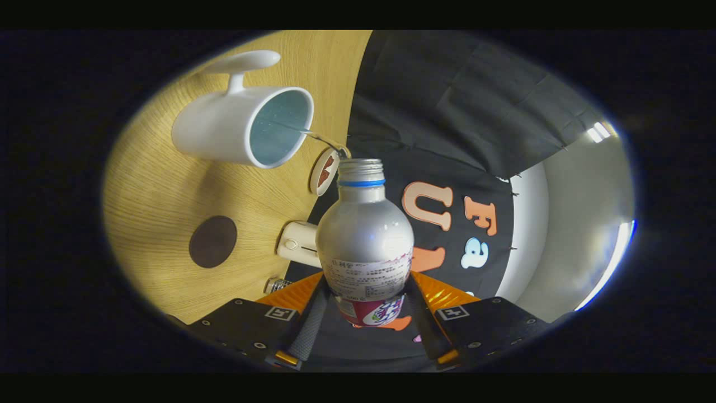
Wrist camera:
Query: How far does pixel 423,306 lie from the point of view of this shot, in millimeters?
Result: 88 mm
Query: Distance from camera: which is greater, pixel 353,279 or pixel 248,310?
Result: Pixel 353,279
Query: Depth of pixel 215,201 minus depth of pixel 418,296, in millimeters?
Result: 48 mm
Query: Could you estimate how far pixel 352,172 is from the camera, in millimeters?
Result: 97 mm
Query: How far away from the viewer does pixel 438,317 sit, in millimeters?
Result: 70 mm
